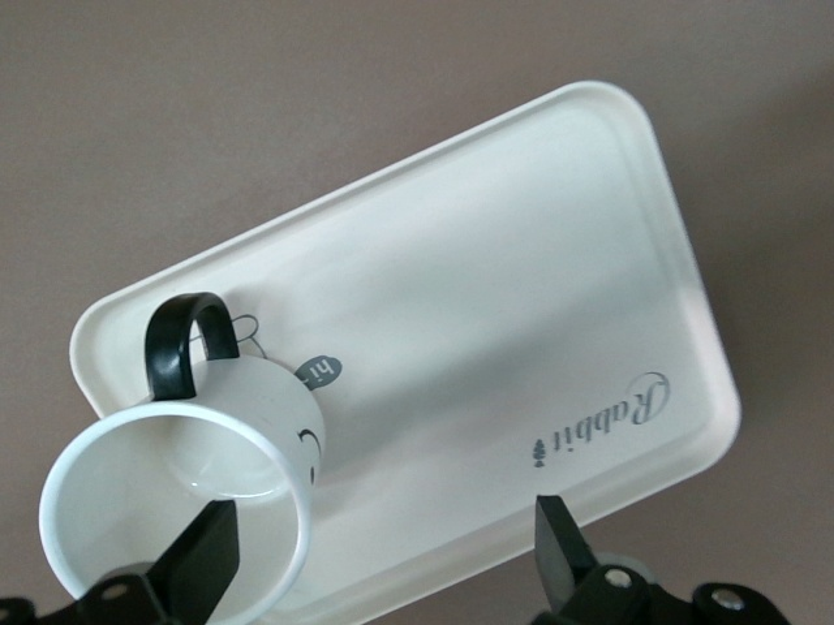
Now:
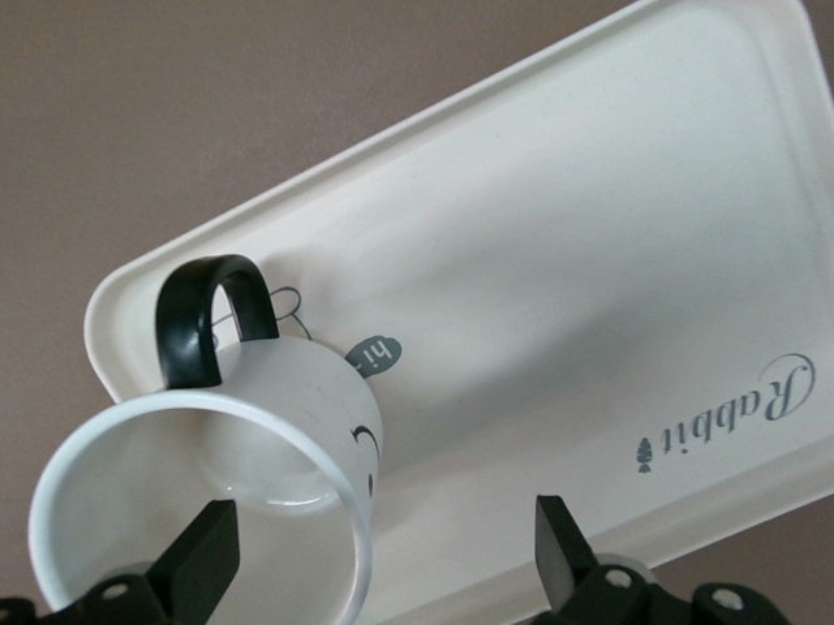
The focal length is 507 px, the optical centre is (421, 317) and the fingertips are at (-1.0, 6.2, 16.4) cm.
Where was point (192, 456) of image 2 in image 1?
[162, 456]
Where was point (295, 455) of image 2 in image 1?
[253, 454]
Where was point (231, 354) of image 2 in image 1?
[200, 371]
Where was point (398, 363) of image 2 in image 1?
[338, 378]
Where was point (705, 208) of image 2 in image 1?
[582, 258]
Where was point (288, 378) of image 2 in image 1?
[248, 390]
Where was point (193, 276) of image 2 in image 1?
[176, 312]
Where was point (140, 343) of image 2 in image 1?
[117, 360]
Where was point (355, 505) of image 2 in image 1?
[300, 494]
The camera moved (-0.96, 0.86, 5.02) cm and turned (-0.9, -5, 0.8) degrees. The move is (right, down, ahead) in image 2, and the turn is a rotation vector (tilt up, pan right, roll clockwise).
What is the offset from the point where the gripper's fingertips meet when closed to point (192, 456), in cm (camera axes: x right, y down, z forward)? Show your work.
Same point in image 1: (162, 456)
Lens distortion: small
Corrected for the turn = (162, 456) rotated by (0.9, 5, -0.8) degrees = (218, 445)
Parallax in x = 218 - 192 = 26 px
Pixels from centre = 218 - 421 = -203 px
Depth = (focal length · move right - pixels from centre · move ahead) / parallax = (507 · (-0.96) - (-203) · 5.02) / 26 = (-486.72 - (-1019.06)) / 26 = 532.34 / 26 = 20.5 cm
Right of the camera ≈ -9.4 cm
Down from the camera ≈ 5.7 cm
From the fingertips = (right, down, depth) - fingertips = (-9.4, 5.7, 20.5) - (-1.0, 6.2, 16.4) = (-8.4, -0.5, 4.1) cm
Would closing now pinch that exact spot? no
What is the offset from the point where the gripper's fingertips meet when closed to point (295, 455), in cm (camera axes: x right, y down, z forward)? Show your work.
Same point in image 1: (253, 454)
Lens distortion: small, but the parallax is too slight for a reliable depth
Estimated depth ≈ 21.9 cm
Right of the camera = (x - centre x) · depth / focal length = (295 - 421) · 21.9 / 507 = -5.4 cm
Down from the camera = (y - centre y) · depth / focal length = (455 - 317) · 21.9 / 507 = 6.0 cm
From the fingertips = (right, down, depth) - fingertips = (-5.4, 6.0, 21.9) - (-1.0, 6.2, 16.4) = (-4.4, -0.2, 5.5) cm
Would closing now pinch that exact spot? no
